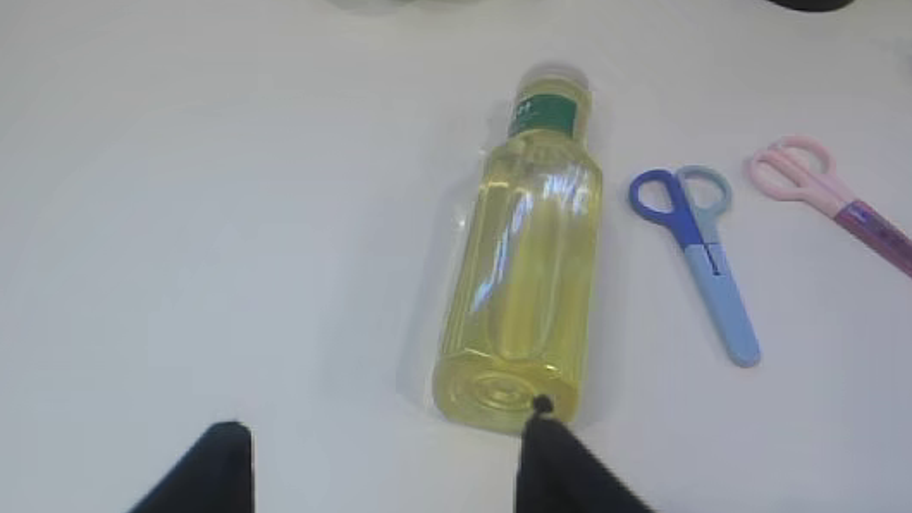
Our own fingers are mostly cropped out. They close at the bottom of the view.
Figure out the distance from the fingertips to the bottle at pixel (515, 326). Round it.
=> approx. 24cm
Figure out the distance from the fingertips to the blue scissors. Round it.
=> approx. 37cm
